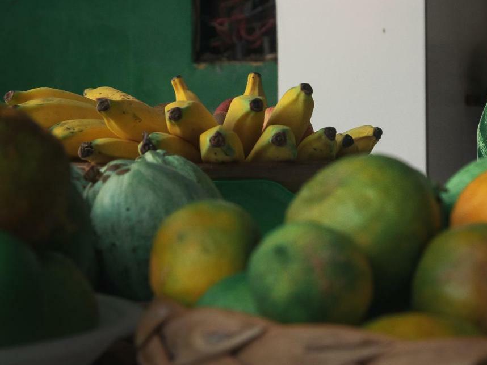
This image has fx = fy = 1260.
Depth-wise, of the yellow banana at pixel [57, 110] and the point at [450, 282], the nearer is the point at [450, 282].
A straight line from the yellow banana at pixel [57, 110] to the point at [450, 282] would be 72.3 centimeters long.
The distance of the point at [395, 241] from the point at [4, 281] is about 22.9 centimeters.
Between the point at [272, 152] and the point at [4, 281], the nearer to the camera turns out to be the point at [4, 281].
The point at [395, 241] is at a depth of 75.1 centimeters.
